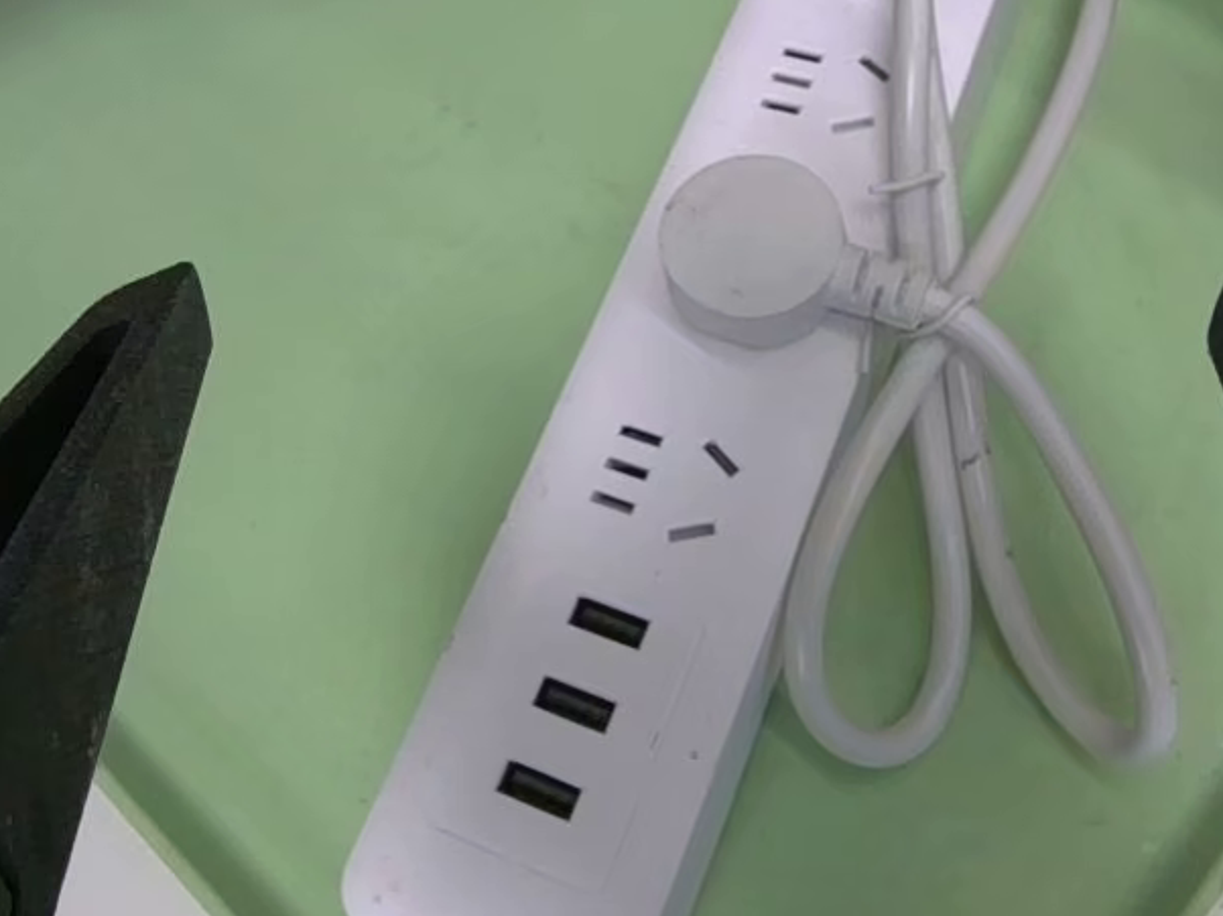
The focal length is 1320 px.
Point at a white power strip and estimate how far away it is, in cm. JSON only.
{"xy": [557, 793], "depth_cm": 20.2}
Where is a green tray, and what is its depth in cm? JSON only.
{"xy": [279, 21], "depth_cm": 32.4}
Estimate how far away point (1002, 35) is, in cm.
27.5
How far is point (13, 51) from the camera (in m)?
0.333
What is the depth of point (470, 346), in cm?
27.5
